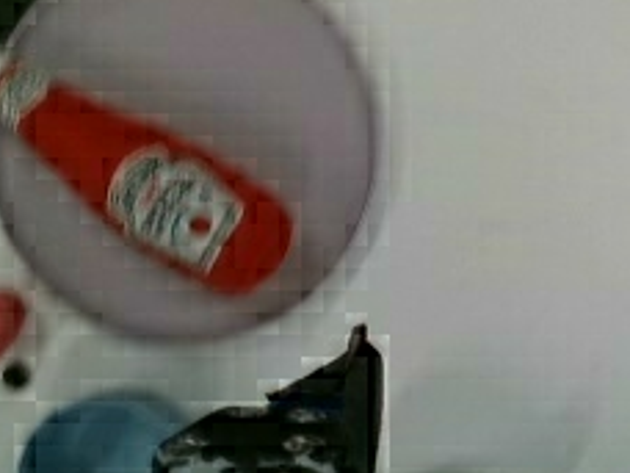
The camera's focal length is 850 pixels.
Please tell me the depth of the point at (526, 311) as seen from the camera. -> The camera is 53.6 centimeters from the point at (526, 311).
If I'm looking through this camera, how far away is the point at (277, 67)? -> It's about 53.2 centimeters away.
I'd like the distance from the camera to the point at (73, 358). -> Depth: 55.5 centimeters.
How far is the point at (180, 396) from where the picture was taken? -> Estimated at 55.1 centimeters.
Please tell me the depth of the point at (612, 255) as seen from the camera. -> 52.8 centimeters or so.
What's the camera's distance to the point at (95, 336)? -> Somewhere near 55.2 centimeters.
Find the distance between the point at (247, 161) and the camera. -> Estimated at 53.7 centimeters.
